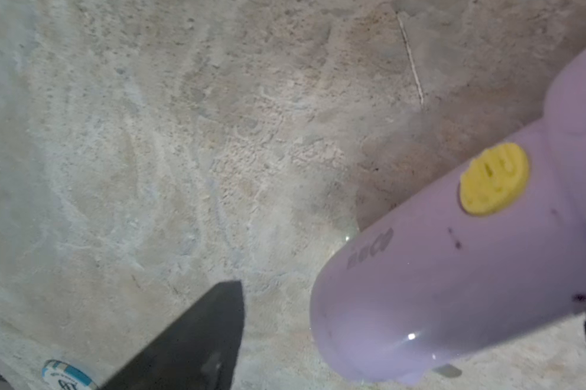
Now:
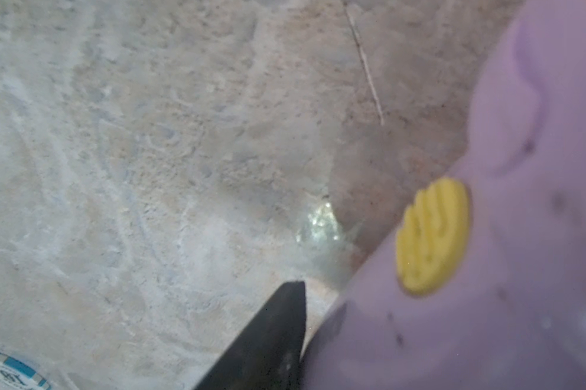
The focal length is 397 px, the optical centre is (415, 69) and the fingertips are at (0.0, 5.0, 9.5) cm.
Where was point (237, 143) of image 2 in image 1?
[308, 127]
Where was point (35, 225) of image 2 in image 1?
[123, 218]
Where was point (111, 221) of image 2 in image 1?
[192, 209]
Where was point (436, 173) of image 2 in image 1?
[465, 141]
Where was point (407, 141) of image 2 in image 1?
[441, 115]
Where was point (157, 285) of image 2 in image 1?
[223, 270]
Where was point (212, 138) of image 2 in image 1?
[288, 125]
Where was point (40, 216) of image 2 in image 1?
[130, 209]
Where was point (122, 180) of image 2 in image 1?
[208, 169]
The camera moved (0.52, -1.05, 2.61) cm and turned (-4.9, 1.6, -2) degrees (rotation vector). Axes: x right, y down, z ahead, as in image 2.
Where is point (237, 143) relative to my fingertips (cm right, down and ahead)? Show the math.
Match in image 1: (308, 127)
Lens distortion: small
Without the rotation = (308, 127) rotated by (4.9, -1.6, 2) degrees = (296, 89)
Parallax in x = 296 − 237 = 59 px
Pixels from centre = 296 − 415 = -119 px
Depth = (focal length × move right − pixels from centre × move ahead) / parallax = (397 × 0.52 − (-119) × 2.61) / 59 = (206.44 − (-310.59)) / 59 = 517.03 / 59 = 8.8 cm
Right of the camera = (x − centre x) × depth / focal length = (237 − 415) × 8.8 / 397 = -3.9 cm
Down from the camera = (y − centre y) × depth / focal length = (143 − 69) × 8.8 / 397 = 1.6 cm
Offset = (right, down, depth) − fingertips = (-3.9, 1.6, 8.8) − (0.0, 5.0, 9.5) = (-3.9, -3.4, -0.7) cm
Would closing now pinch that exact spot? no
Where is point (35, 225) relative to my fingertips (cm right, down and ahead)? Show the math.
Match in image 1: (123, 218)
Lens distortion: small
Without the rotation = (123, 218) rotated by (4.9, -1.6, 2) degrees = (109, 173)
Parallax in x = 109 − 35 = 74 px
Pixels from centre = 109 − 415 = -306 px
Depth = (focal length × move right − pixels from centre × move ahead) / parallax = (397 × 0.52 − (-306) × 2.61) / 74 = (206.44 − (-798.66)) / 74 = 1005.1 / 74 = 13.6 cm
Right of the camera ≈ -13.1 cm
Down from the camera ≈ 4.9 cm
Offset = (right, down, depth) − fingertips = (-13.1, 4.9, 13.6) − (0.0, 5.0, 9.5) = (-13.1, -0.1, 4.1) cm
Would closing now pinch that exact spot? no
